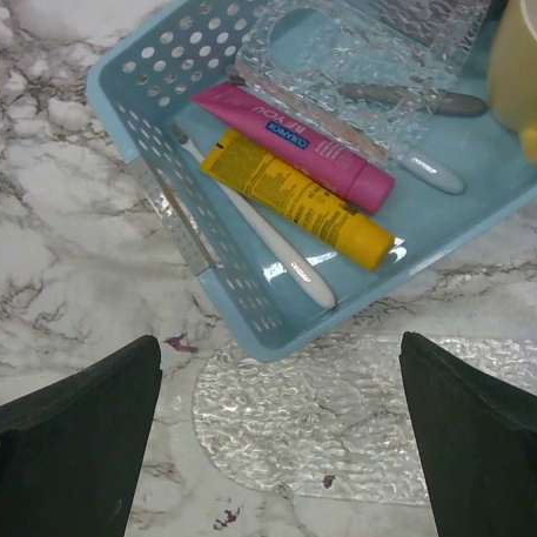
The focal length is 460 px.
Question: Which half of the frame is the better place to drop a tool that must not touch the part of the blue basket seen at (x=178, y=55), left or right?
Answer: Right

Question: Would a rightward swipe starting at the yellow tube seen at (x=237, y=163), as seen by the camera, head toward the pink tube seen at (x=323, y=159)?
Answer: Yes

Question: If a sheet slid horizontally across the camera's lens and covered the pink tube seen at (x=323, y=159) before the yellow tube seen at (x=237, y=163), which side did it come in from, left or right?
Answer: Right

